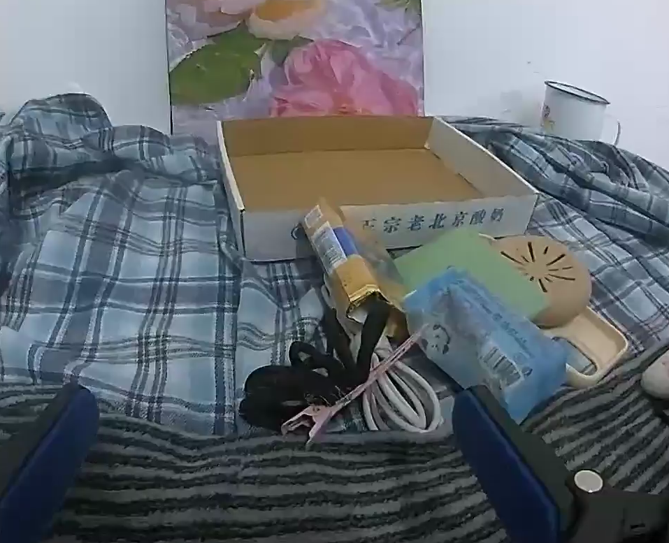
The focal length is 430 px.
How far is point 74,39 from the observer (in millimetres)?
384

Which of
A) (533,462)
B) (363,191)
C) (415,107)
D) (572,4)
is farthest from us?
(572,4)

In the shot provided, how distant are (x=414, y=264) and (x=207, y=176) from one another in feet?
0.685

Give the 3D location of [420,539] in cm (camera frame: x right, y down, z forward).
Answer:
(3.2, 9.1, 12.5)

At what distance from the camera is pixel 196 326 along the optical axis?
23.0cm

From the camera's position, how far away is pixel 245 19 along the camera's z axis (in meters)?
0.402

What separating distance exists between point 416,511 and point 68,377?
0.537 ft

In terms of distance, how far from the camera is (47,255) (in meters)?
0.243

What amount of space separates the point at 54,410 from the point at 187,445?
0.228ft

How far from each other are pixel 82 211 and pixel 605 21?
84.6cm

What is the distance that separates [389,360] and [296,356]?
4.0cm

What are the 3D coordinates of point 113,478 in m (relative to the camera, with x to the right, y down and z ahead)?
(-0.067, 0.066, 0.111)

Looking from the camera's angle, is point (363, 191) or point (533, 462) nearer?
point (533, 462)

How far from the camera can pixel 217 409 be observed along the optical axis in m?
0.185

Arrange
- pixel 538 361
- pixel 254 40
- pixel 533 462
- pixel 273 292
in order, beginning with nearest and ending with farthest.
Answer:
pixel 533 462 → pixel 538 361 → pixel 273 292 → pixel 254 40

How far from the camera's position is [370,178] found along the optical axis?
39.5 centimetres

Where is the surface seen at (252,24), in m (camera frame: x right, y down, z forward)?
(-0.082, -0.269, 0.406)

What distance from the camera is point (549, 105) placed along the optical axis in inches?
20.85

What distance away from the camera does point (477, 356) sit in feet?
0.584

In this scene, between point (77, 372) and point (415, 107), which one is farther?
point (415, 107)

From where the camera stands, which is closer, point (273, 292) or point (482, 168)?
point (273, 292)

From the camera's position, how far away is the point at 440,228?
304mm

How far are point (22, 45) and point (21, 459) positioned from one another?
53.1cm
